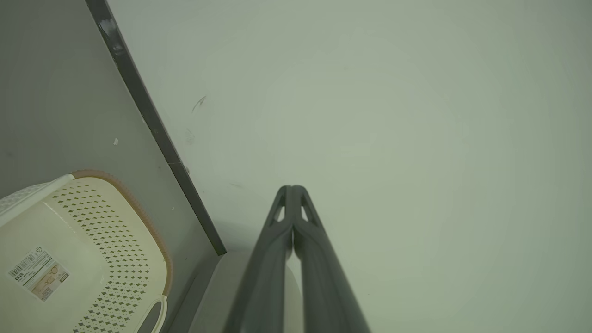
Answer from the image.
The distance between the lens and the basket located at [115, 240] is 16.0in.
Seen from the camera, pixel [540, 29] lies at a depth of 14.3in.
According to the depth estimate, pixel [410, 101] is 19.1in from the camera.
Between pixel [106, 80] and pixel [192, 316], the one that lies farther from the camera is pixel [192, 316].
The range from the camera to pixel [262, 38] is 17.7in.
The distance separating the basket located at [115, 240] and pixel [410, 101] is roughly 25.8in.
